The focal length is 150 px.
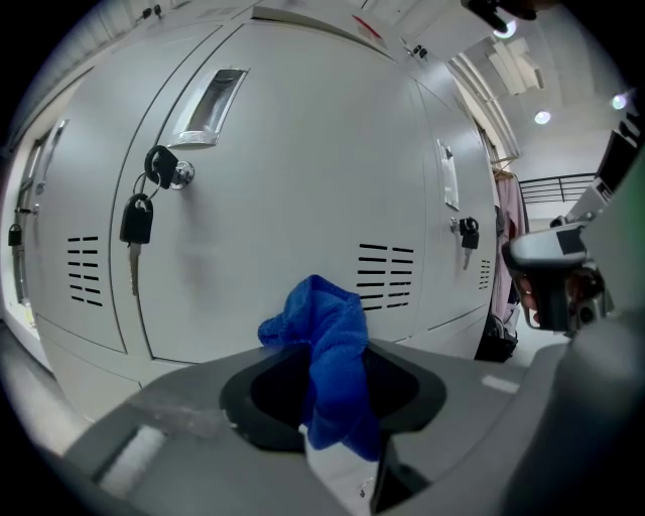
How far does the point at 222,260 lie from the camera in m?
0.088

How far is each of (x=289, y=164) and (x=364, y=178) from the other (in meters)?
0.062

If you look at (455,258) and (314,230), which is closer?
(314,230)

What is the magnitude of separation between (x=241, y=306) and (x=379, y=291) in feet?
0.365

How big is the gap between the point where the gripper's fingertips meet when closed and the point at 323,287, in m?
0.035

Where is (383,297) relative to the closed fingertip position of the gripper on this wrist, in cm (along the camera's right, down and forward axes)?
(4.5, -2.0, 2.3)

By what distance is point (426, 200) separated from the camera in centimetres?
14.6

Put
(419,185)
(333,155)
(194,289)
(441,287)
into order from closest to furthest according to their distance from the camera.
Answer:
(194,289) < (333,155) < (419,185) < (441,287)

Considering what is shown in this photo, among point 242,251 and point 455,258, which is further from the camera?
point 455,258

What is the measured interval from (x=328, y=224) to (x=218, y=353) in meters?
0.127

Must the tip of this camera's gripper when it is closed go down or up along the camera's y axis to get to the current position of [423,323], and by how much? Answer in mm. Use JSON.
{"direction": "down", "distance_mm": 22}

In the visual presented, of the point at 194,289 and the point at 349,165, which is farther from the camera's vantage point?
the point at 349,165

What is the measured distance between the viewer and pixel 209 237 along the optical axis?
0.084 m

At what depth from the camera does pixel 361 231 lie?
0.120m

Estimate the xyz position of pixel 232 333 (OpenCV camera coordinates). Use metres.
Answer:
(-0.066, 0.051, 0.092)

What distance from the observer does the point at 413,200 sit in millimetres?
139

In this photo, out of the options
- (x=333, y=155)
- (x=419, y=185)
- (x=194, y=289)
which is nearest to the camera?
(x=194, y=289)

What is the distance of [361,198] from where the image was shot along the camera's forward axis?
0.118 metres

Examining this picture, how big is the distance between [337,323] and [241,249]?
76 millimetres

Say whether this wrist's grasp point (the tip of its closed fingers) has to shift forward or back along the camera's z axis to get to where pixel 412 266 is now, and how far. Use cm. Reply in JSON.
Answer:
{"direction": "forward", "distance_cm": 3.3}

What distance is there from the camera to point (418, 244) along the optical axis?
14.4 centimetres

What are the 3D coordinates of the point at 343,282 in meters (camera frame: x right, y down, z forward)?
(0.014, 0.017, 0.117)

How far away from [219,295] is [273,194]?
3.07 inches

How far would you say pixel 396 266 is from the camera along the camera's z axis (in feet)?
0.443

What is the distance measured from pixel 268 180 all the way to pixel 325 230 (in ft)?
0.174

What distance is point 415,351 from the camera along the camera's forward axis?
0.069m

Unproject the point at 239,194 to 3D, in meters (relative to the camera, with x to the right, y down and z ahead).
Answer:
(-0.057, -0.044, 0.088)
